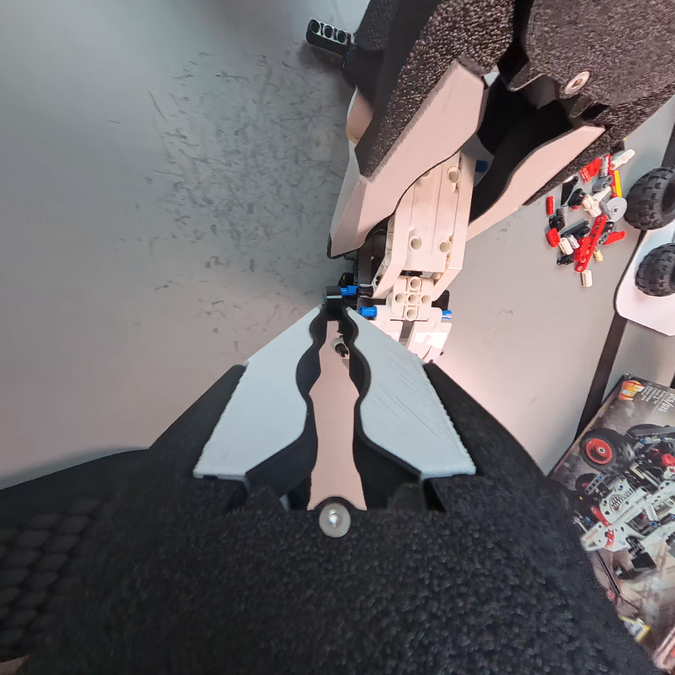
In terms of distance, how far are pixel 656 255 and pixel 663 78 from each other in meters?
0.317

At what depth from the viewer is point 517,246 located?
26.0 centimetres

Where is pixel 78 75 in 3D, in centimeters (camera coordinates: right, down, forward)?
(-13.2, -13.4, 14.4)

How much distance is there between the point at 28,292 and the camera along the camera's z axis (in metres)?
0.162

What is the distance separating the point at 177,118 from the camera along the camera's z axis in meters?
0.161

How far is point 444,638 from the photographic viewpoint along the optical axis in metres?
0.039

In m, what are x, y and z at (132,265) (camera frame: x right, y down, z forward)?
(-0.126, -0.044, 0.174)

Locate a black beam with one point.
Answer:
[328,34]

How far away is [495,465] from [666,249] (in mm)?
402

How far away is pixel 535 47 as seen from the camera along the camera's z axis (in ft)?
0.233

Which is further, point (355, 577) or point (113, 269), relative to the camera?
point (113, 269)

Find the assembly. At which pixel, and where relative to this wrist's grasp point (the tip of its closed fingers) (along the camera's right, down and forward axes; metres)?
[427, 226], offset (0.042, -0.038, -0.020)

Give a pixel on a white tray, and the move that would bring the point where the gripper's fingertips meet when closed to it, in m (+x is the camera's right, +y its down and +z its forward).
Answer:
(643, 317), offset (0.370, -0.009, 0.190)

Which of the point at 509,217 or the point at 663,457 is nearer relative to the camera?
the point at 509,217

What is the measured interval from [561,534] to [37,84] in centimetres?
26.6

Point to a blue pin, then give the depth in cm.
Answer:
[349,290], 15.8 cm

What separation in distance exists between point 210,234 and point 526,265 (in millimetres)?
276

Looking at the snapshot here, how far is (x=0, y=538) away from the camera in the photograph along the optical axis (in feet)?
0.571

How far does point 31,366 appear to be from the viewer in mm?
171

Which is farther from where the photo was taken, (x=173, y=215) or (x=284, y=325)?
(x=284, y=325)

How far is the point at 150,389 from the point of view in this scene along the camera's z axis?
0.196 metres
